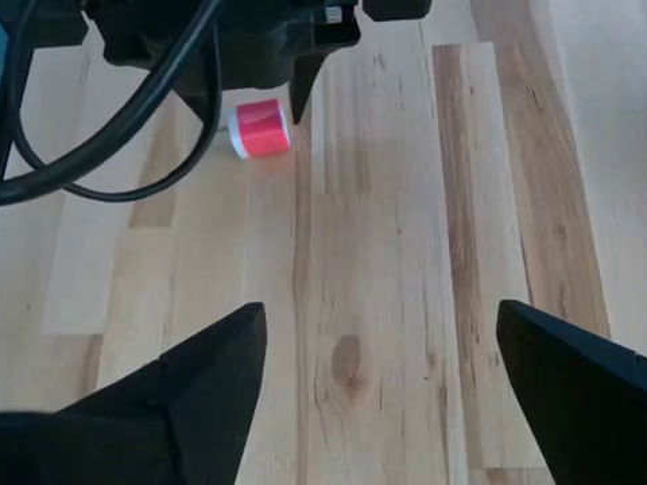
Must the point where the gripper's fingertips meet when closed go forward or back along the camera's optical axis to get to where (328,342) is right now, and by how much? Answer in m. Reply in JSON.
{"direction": "forward", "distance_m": 0.155}

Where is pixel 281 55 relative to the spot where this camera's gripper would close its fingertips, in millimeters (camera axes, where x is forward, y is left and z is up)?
(47, 32, 85)

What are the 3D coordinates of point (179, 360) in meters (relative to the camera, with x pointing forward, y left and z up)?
(0.074, 0.024, -0.020)

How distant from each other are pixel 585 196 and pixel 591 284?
58 mm

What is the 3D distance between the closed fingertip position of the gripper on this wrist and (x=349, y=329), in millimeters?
160

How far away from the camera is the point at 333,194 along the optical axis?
29.2 centimetres

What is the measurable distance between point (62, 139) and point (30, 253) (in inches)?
3.49

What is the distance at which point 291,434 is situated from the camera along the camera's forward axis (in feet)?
0.824

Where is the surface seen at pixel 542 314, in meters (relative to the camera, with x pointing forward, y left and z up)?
(0.093, -0.048, -0.016)

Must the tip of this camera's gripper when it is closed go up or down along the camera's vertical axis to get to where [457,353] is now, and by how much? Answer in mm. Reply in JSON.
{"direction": "down", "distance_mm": 46}

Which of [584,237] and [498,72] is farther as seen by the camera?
[498,72]

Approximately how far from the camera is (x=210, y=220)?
0.299m

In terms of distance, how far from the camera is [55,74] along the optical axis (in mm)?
356

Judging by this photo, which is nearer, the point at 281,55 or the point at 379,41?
the point at 281,55

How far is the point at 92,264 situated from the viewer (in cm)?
30.1

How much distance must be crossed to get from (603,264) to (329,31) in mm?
207

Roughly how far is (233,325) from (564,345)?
64 mm

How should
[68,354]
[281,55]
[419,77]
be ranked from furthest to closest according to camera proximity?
[419,77] → [68,354] → [281,55]

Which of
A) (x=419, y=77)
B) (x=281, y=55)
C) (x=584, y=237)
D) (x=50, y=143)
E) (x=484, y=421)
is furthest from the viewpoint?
(x=50, y=143)

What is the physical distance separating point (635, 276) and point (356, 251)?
16.9 centimetres

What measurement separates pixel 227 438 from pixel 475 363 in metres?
0.201

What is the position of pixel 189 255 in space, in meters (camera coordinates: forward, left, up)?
(0.293, 0.088, -0.009)

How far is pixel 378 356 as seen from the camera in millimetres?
257

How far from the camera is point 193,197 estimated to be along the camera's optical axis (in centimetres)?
30.6

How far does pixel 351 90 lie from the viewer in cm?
31.4

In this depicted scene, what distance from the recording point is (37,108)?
34.8 centimetres

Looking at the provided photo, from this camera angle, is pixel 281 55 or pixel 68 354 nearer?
pixel 281 55
